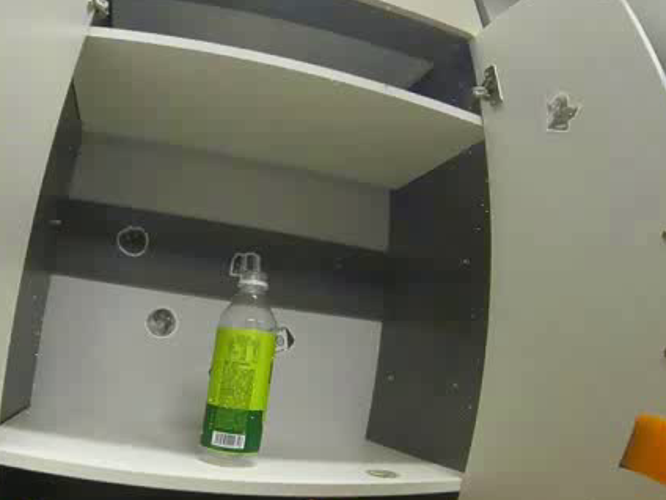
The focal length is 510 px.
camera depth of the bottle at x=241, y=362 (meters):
0.442
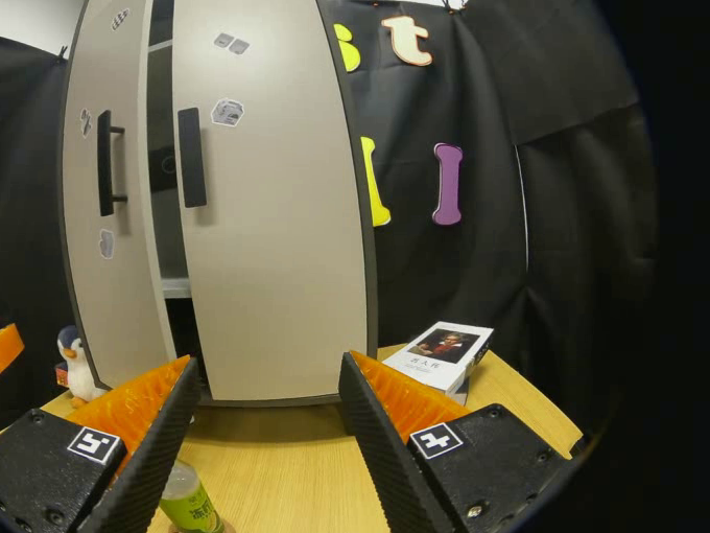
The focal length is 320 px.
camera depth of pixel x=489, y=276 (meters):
1.017
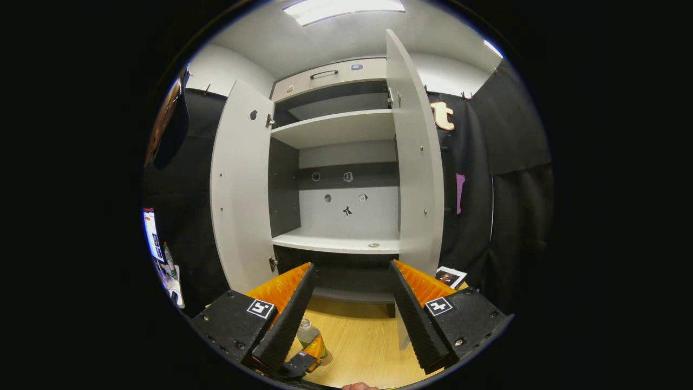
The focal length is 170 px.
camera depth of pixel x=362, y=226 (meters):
0.810
